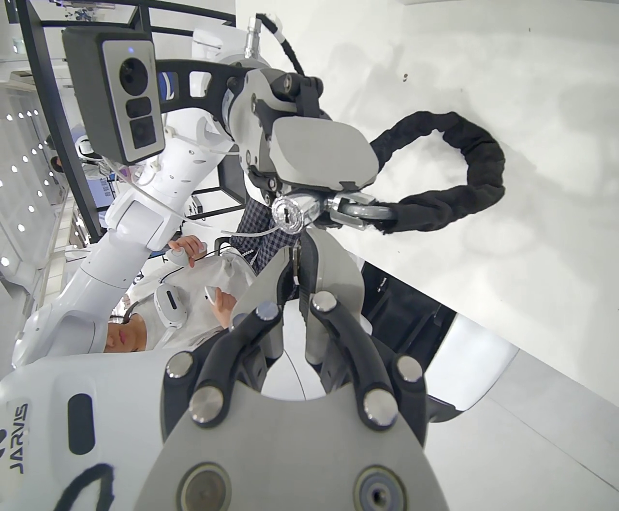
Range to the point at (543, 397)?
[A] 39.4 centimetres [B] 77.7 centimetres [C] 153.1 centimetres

[B] 77.7 centimetres

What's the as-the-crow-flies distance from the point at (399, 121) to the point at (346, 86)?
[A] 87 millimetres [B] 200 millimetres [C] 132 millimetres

[C] 132 millimetres

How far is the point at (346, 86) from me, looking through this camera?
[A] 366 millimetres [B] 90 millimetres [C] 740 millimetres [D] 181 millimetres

[A] 366 millimetres

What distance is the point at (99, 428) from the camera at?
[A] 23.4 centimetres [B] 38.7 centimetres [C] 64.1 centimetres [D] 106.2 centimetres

[A] 23.4 centimetres

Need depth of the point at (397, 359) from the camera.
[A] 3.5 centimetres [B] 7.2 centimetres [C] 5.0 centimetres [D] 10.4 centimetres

[B] 7.2 centimetres

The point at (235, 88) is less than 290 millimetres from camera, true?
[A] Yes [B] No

[A] Yes

